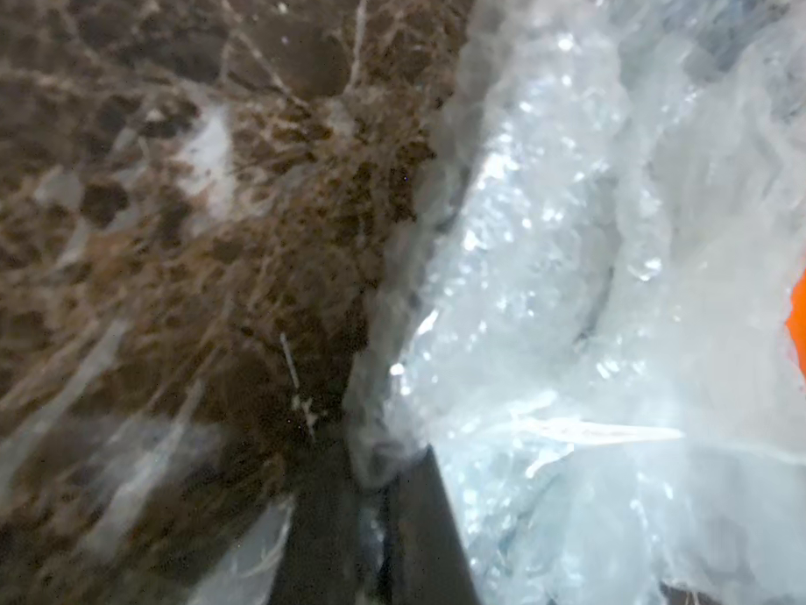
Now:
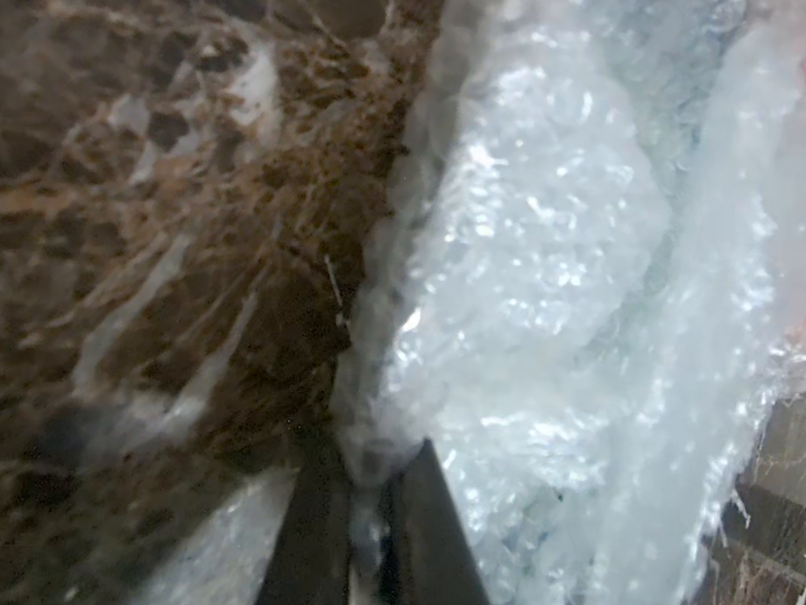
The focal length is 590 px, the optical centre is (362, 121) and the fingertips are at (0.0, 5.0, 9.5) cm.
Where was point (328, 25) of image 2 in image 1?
[289, 85]
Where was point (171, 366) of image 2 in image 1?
[101, 471]
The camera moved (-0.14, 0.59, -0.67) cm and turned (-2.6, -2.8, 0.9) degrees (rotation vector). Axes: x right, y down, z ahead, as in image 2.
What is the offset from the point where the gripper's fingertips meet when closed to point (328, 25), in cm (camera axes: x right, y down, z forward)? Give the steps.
Same point in image 1: (289, 85)
Lens distortion: small, but non-square pixels can throw off triangulation
Estimated depth: about 10.1 cm
Right of the camera = (x - centre x) * depth / focal length = (328 - 362) * 10.1 / 590 = -0.6 cm
Down from the camera = (y - centre y) * depth / focal length = (25 - 121) * 10.1 / 590 = -1.6 cm
From the fingertips = (right, down, depth) - fingertips = (-0.6, -1.6, 10.1) - (0.0, 5.0, 9.5) = (-0.6, -6.6, 0.6) cm
Between the fingers? no
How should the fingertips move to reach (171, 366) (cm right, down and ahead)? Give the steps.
Same point in image 1: (101, 471)
Lens distortion: small
With the camera's turn undone = (101, 471) rotated by (2.6, 2.8, -0.9) degrees = (146, 433)
Shift in y = 433 - 366 = 67 px
Pixels from centre = 433 - 121 = 312 px
Depth = (focal length * move down - pixels from centre * move ahead) / shift = (590 * 0.59 - 312 * (-0.67)) / 67 = (348.1 - (-209.04)) / 67 = 557.14 / 67 = 8.3 cm
Right of the camera: about -2.7 cm
Down from the camera: about 3.2 cm
From the fingertips = (right, down, depth) - fingertips = (-2.7, 3.2, 8.3) - (0.0, 5.0, 9.5) = (-2.7, -1.8, -1.2) cm
Between the fingers? no
